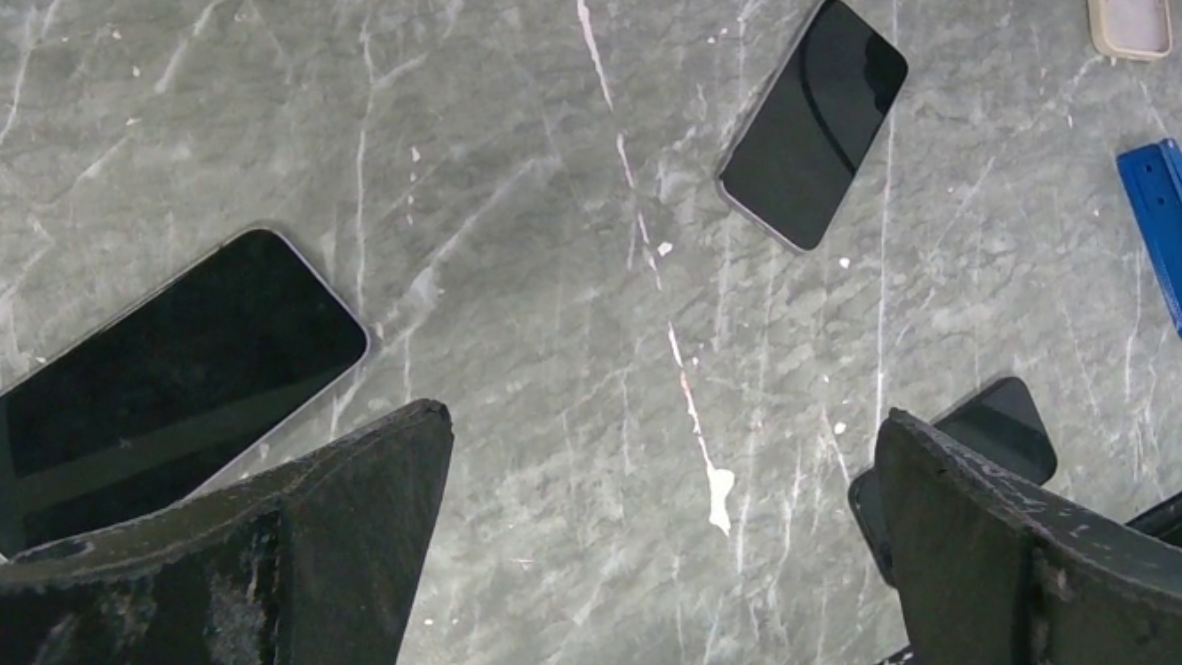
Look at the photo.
What's the phone at x=800, y=150's width? Use a full sentence.

To grasp the phone at x=800, y=150, the gripper must open about 0.069 m.

What's the z-distance of the phone at x=800, y=150 from the camera? Use a full sentence.

The estimated depth of the phone at x=800, y=150 from the camera is 0.434 m.

